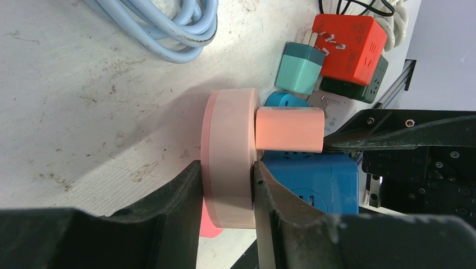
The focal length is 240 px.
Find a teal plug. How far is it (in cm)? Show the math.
Position in the image: (300, 68)
Edges: (293, 92), (306, 44)
Apparent size = sqrt((306 - 293)^2 + (92 - 44)^2) = 50 px
Actual size: about 4.4 cm
Depth = focal length * actual size / apparent size = 240 * 4.4 / 50 = 21.1 cm
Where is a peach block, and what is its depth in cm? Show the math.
Position in the image: (289, 129)
Edges: (288, 150), (290, 107)
Apparent size = sqrt((290 - 288)^2 + (150 - 107)^2) = 43 px
Actual size: about 2.7 cm
Depth = focal length * actual size / apparent size = 240 * 2.7 / 43 = 15.1 cm
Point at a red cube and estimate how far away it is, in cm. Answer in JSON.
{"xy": [348, 42], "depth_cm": 23.4}
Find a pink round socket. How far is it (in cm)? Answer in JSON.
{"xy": [230, 140], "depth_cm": 13.5}
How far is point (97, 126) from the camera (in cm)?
14.2
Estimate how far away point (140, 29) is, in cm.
12.1
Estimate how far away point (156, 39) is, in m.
0.143
